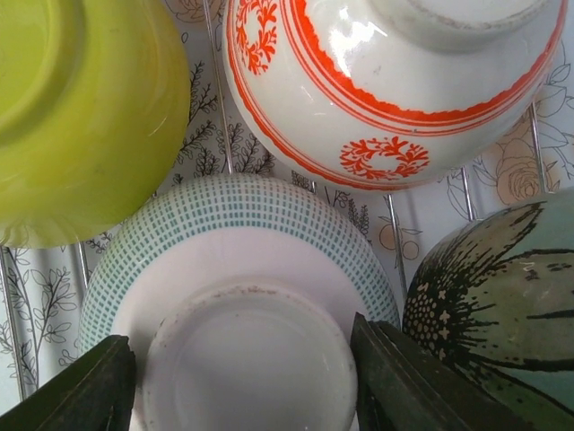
Q: Straight-line distance, gripper fingertips to the yellow-green bowl at (20, 96) in cm? Format: JSON
A: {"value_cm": 8.3}
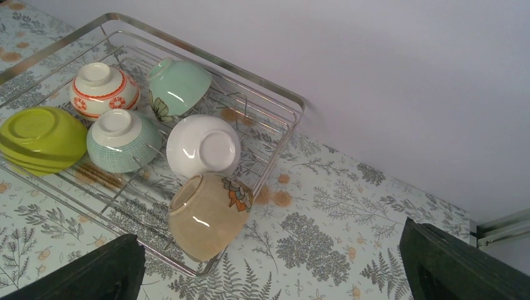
Q: Straight-line distance, gripper fingertips to the yellow-green bowl at (43, 134) in cm? Format: JSON
A: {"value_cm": 42.4}
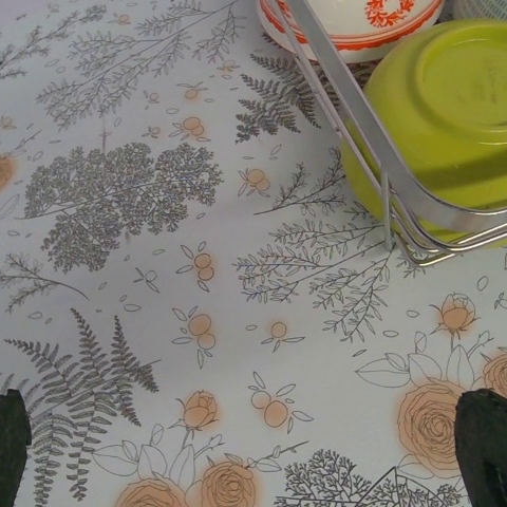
Q: Straight-line distance, gripper fingertips to the yellow-green bowl at (481, 90) in cm? Format: JSON
A: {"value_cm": 17.1}
